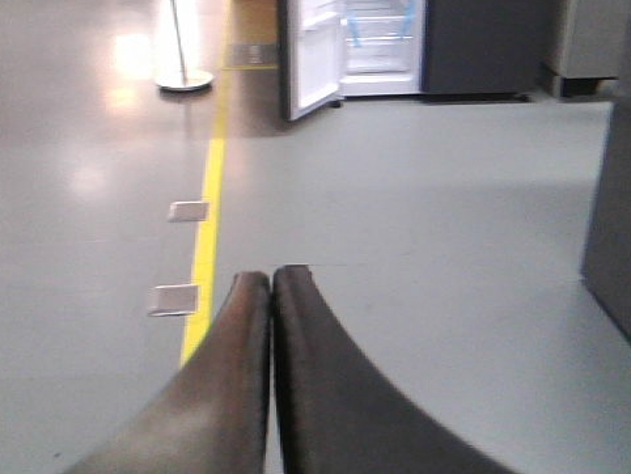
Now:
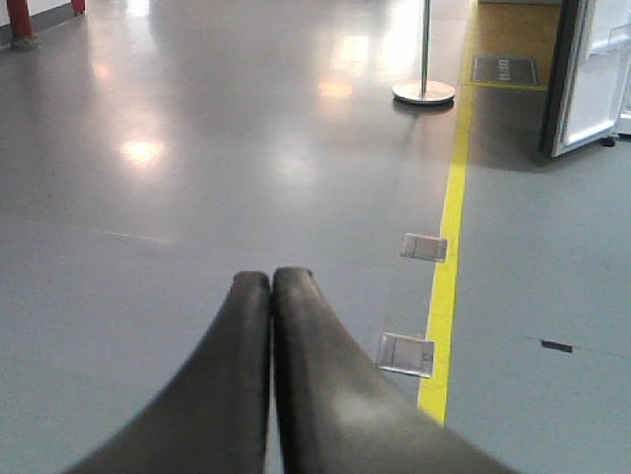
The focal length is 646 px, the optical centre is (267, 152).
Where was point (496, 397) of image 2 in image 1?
hidden
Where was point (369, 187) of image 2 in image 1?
[139, 170]
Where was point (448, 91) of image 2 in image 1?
[206, 76]
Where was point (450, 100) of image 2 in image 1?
[209, 84]
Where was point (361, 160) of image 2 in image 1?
[131, 147]
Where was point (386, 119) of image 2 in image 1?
[154, 108]
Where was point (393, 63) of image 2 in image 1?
[159, 57]
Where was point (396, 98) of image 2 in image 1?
[161, 88]
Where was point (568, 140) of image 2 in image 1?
[301, 105]
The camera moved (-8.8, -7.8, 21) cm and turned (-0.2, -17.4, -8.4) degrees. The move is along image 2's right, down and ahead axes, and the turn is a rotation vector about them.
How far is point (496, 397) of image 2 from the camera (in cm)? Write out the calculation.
Match in image 1: hidden, so can't triangulate
Depth: about 127.7 cm
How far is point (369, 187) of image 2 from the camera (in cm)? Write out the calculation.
Match in image 1: (139, 170)
Lens distortion: small
With the camera's turn undone = (139, 170) rotated by (0.2, 17.4, 8.4) degrees = (335, 163)
Disparity in x = 335 - 369 = -34 px
Pixels from centre = 335 - 267 = 68 px
Depth = (focal length * move right - pixels from centre * move ahead) / disparity = (646 * (-8.8) - 68 * 21) / (-34) = (-5684.8 - 1428) / (-34) = -7112.8 / (-34) = 209.2 cm
